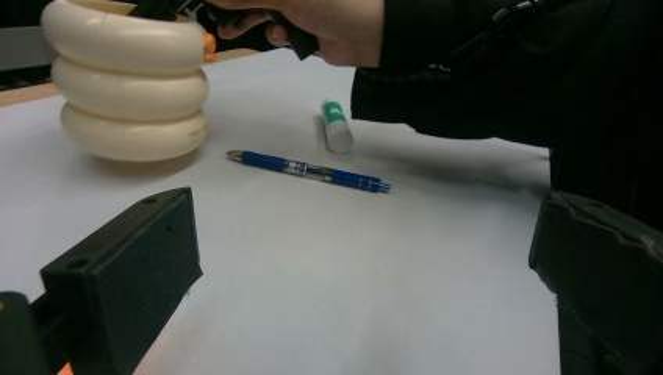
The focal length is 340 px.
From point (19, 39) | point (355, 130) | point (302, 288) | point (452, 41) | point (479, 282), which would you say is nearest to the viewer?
point (302, 288)

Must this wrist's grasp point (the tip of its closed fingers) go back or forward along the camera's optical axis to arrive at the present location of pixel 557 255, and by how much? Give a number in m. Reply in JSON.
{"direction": "back", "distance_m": 0.034}

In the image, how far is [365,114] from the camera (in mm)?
312

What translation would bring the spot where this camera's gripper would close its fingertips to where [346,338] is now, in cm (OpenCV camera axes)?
(-0.2, 7.2, 6.5)

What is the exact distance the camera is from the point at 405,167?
0.341 metres

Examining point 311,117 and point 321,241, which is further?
point 311,117

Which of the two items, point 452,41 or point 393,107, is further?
point 393,107

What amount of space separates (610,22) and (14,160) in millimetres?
446

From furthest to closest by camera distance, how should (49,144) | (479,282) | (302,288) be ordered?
(49,144)
(479,282)
(302,288)

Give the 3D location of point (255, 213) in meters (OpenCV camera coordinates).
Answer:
(-0.056, 0.019, 0.251)

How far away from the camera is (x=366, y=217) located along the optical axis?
0.869 feet

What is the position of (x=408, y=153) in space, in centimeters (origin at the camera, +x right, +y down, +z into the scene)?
(8.4, -3.7, 36.8)

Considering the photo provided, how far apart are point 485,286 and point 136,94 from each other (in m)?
0.262

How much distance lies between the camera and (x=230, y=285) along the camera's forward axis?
19.5cm

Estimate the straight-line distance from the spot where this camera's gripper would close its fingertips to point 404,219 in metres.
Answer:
0.165

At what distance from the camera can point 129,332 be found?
0.069 m

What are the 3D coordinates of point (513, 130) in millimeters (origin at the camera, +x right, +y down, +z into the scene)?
(150, -47, 278)

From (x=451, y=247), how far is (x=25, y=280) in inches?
10.25

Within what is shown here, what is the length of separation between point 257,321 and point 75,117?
0.190 metres

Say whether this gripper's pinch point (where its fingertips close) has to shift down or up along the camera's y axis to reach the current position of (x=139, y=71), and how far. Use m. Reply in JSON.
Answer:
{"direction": "up", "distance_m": 0.083}

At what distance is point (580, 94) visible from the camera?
0.246 m

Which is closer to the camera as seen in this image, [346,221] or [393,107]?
[346,221]

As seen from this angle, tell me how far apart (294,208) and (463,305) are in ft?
0.441

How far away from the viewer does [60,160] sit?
27.1cm

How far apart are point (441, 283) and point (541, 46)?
180 mm

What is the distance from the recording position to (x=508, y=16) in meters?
0.233

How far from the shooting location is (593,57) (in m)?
0.235
